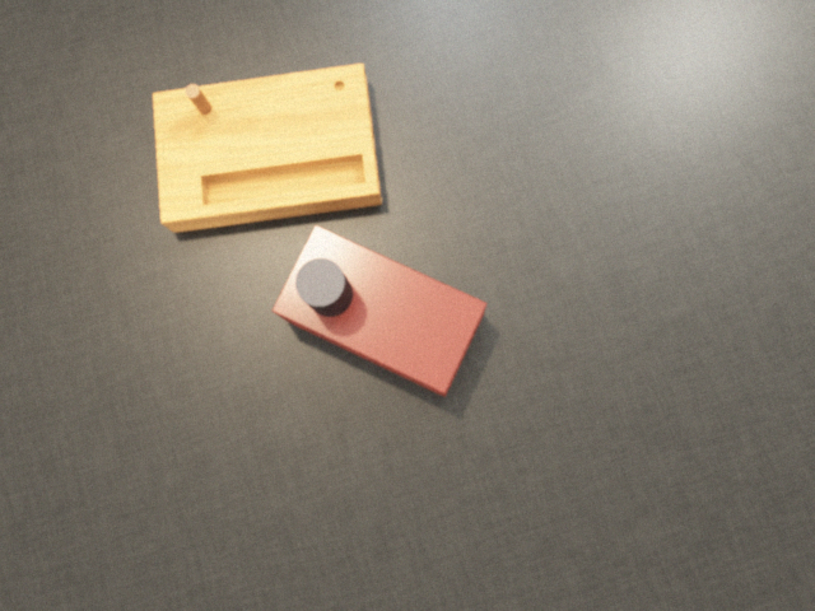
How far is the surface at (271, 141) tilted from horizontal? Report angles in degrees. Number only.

0

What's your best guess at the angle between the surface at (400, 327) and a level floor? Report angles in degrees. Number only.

0

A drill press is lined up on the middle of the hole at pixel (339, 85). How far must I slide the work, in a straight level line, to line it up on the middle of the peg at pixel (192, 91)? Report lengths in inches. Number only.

2.8

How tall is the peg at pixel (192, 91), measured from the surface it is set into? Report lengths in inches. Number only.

0.8

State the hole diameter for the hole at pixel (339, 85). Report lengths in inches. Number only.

0.2

